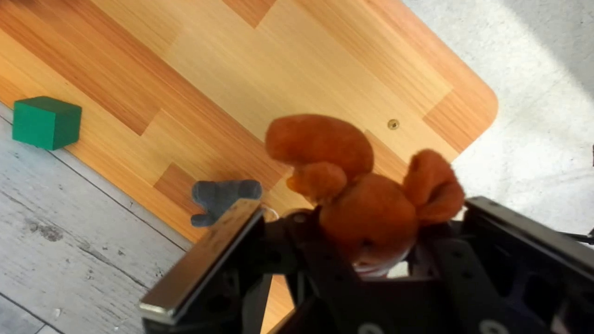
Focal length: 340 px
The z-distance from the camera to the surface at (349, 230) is 4.5in.
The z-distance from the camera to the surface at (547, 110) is 31.1in.
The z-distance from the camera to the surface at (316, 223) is 5.0in.
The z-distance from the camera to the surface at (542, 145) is 32.1in.
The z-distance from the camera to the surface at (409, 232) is 4.5in.
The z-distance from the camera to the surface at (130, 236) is 10.2in.
